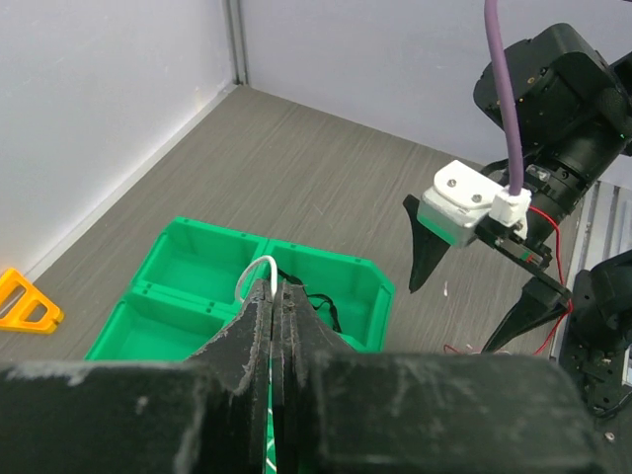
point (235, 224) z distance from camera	699 mm
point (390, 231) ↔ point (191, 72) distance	498 mm
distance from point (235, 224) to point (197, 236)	98 mm
